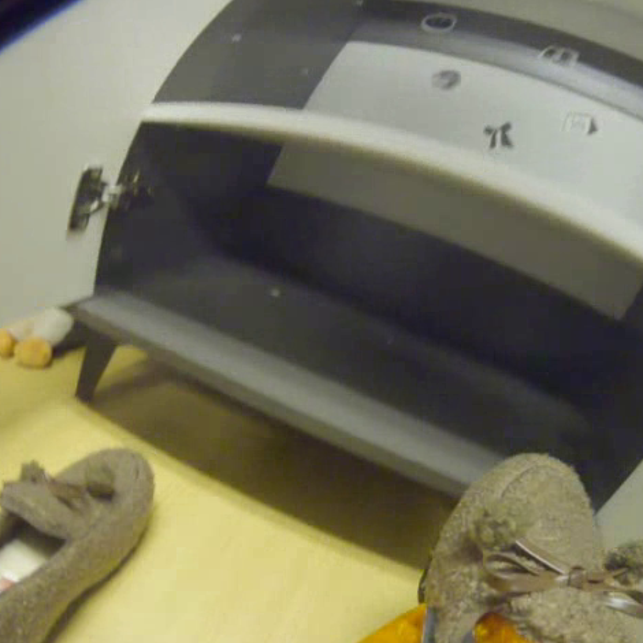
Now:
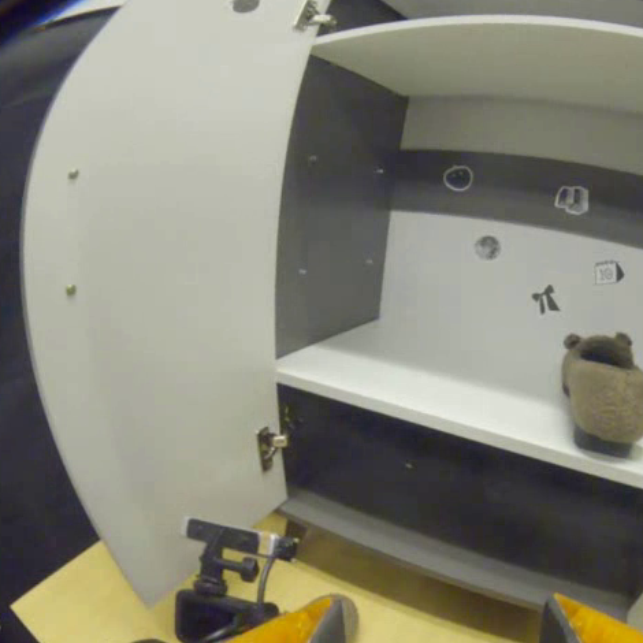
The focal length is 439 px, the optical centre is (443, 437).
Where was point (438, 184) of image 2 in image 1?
[414, 24]
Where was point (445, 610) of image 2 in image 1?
[295, 505]
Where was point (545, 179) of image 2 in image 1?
[534, 39]
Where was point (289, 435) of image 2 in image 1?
[125, 198]
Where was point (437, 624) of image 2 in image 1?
[280, 523]
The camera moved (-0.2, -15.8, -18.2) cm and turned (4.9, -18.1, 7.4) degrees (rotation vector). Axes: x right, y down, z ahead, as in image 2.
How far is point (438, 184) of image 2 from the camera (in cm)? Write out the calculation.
In image 1: (414, 24)
Lens distortion: too large to triangulate
Depth ≈ 53.8 cm
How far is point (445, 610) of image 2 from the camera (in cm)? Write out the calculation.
In image 1: (295, 505)
Lens distortion: too large to triangulate
Depth ≈ 53.9 cm
